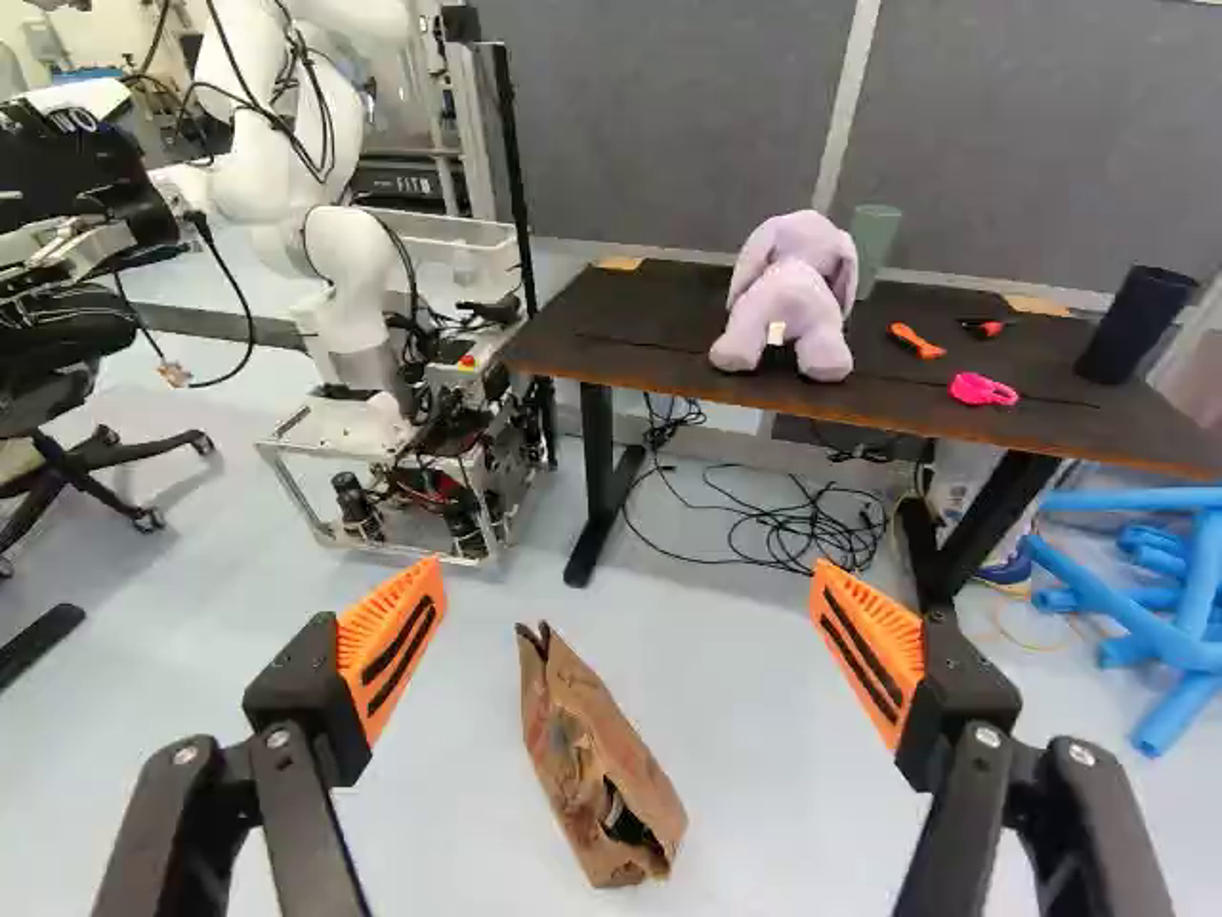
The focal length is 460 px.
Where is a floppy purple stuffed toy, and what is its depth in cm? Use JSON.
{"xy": [789, 302], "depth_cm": 66.5}
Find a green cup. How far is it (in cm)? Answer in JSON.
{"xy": [877, 251], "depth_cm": 93.6}
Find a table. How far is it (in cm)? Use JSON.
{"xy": [632, 329], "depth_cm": 86.1}
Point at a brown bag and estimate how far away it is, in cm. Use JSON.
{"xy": [600, 782], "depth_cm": 59.9}
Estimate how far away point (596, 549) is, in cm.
122.3
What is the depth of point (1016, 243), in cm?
102.1
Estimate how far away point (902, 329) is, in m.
0.84
